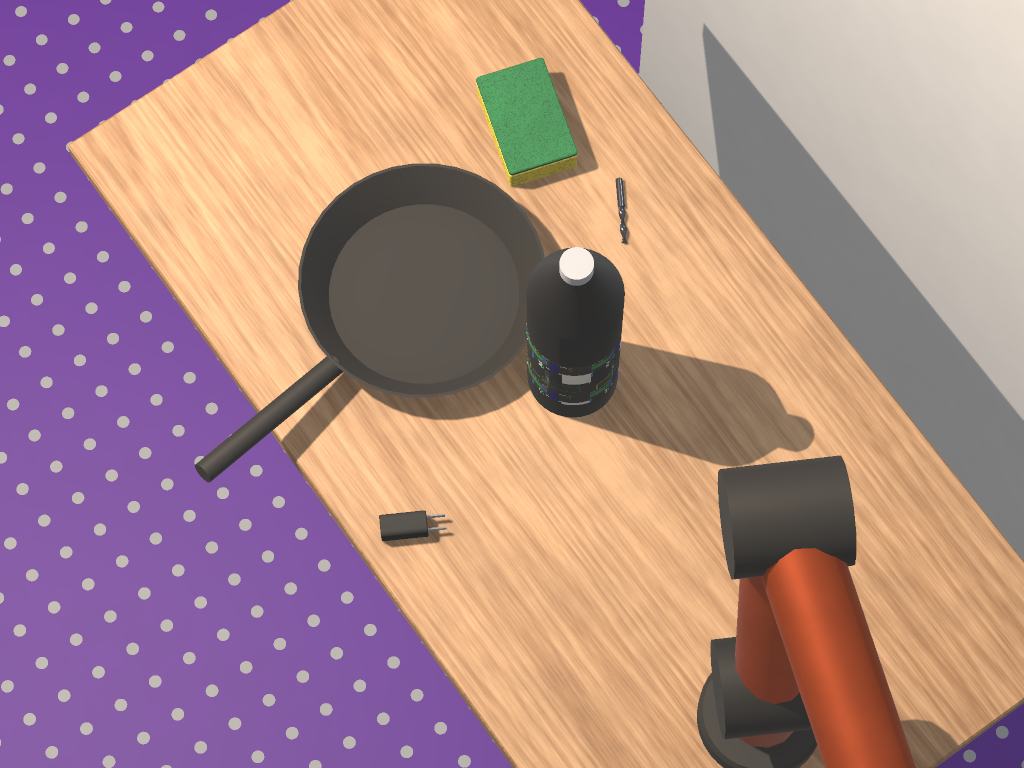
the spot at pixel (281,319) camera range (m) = 2.90
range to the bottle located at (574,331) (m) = 2.64
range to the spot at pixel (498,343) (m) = 2.89
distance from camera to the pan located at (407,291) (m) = 2.91
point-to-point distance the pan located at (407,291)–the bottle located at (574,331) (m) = 0.31
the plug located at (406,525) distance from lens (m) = 2.82
